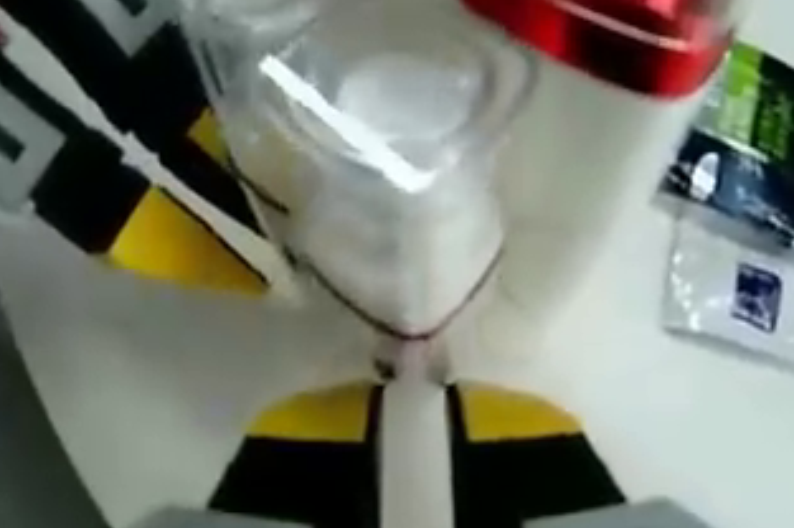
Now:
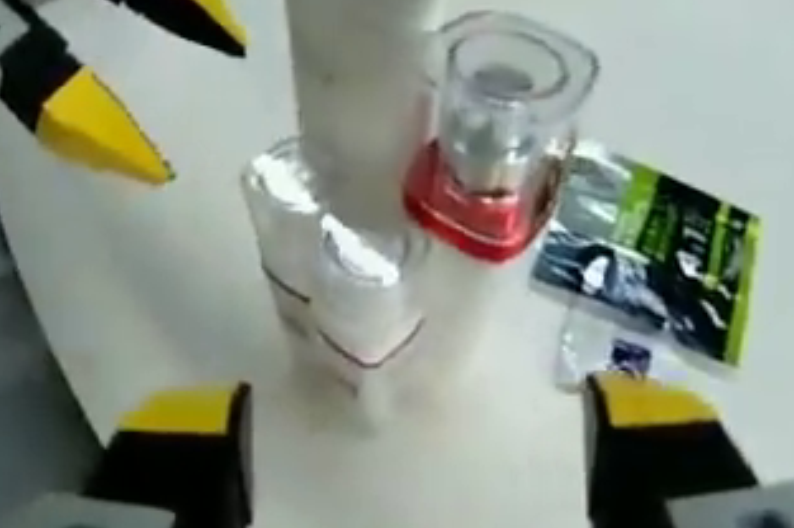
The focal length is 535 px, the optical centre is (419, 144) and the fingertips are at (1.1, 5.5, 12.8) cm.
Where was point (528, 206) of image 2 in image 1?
out of view
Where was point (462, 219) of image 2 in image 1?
out of view
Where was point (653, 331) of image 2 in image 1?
[781, 251]
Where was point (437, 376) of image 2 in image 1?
[510, 327]
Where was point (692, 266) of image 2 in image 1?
out of view
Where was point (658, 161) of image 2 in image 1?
[757, 41]
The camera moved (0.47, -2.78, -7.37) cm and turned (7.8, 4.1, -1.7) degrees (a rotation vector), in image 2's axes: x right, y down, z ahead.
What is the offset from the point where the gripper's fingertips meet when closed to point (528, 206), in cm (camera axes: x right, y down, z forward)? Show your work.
Same point in image 1: out of view, so can't triangulate
Depth by eye ≈ 13.6 cm
Right of the camera = (x − centre x) × depth / focal length = (528 − 419) × 13.6 / 535 = 2.8 cm
Down from the camera = (y − centre y) × depth / focal length = (206 − 144) × 13.6 / 535 = 1.6 cm
From the fingertips = (right, down, depth) − fingertips = (2.8, 1.6, 13.6) − (1.1, 5.5, 12.8) = (1.7, -3.9, 0.8) cm
Between the fingers? no
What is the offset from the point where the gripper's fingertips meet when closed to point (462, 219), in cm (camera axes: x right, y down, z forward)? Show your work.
Same point in image 1: out of view, so can't triangulate
Depth by eye ≈ 13.4 cm
Right of the camera = (x − centre x) × depth / focal length = (462 − 419) × 13.4 / 535 = 1.1 cm
Down from the camera = (y − centre y) × depth / focal length = (219 − 144) × 13.4 / 535 = 1.9 cm
From the fingertips = (right, down, depth) − fingertips = (1.1, 1.9, 13.4) − (1.1, 5.5, 12.8) = (0.0, -3.6, 0.6) cm
Between the fingers? no
